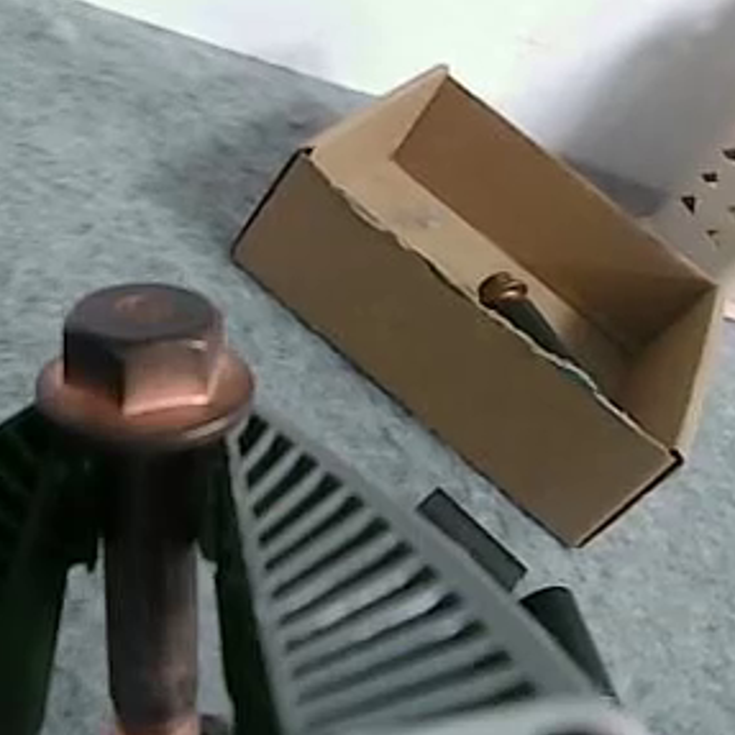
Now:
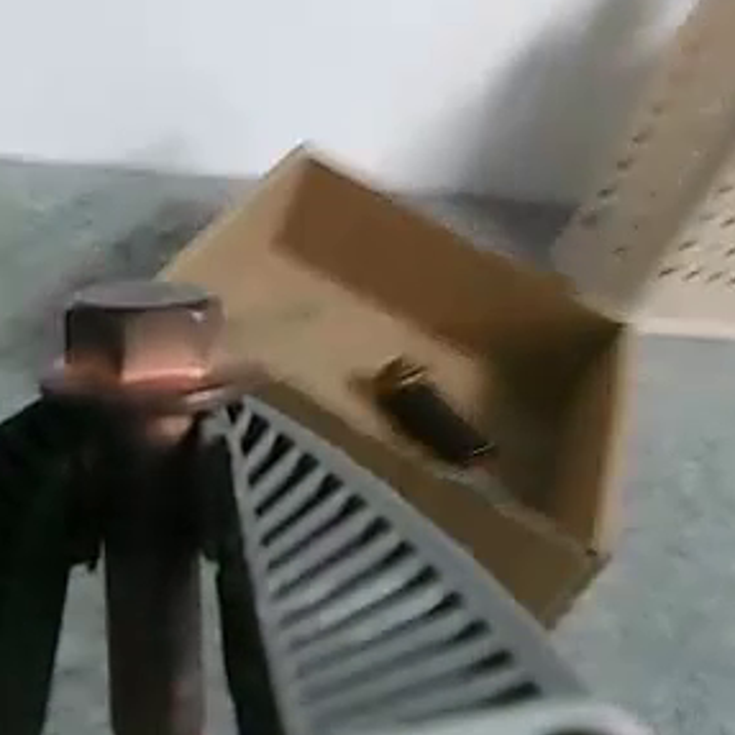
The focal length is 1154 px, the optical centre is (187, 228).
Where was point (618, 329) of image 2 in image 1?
[712, 289]
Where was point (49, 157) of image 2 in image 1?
[199, 37]
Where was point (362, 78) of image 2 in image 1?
[500, 23]
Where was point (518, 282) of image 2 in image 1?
[622, 231]
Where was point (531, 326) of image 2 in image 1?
[625, 275]
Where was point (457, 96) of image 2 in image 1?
[583, 60]
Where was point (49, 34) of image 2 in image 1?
out of view
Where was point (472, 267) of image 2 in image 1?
[580, 209]
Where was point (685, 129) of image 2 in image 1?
out of view
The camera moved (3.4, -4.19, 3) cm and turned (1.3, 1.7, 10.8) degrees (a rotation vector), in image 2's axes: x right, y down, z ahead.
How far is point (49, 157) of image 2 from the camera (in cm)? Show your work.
Match in image 1: (199, 37)
Lens distortion: small
Corrected for the turn = (199, 37) rotated by (-1.3, -1.7, -10.8) degrees = (132, 68)
Disparity in y = 68 - 157 = -89 px
Pixels from centre = 68 - 228 = -160 px
Depth = (focal length × move down - pixels from centre × move ahead) / disparity = (1154 × (-4.19) - (-160) × 3) / (-89) = (-4835.26 - (-480)) / (-89) = -4355.26 / (-89) = 48.9 cm
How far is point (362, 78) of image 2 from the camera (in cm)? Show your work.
Match in image 1: (500, 23)
Lens distortion: small
Corrected for the turn = (500, 23) rotated by (-1.3, -1.7, -10.8) degrees = (422, 0)
Disparity in y = 0 - 78 = -78 px
Pixels from centre = 0 - 228 = -228 px
Depth = (focal length × move down - pixels from centre × move ahead) / disparity = (1154 × (-4.19) - (-228) × 3) / (-78) = (-4835.26 - (-684)) / (-78) = -4151.26 / (-78) = 53.2 cm
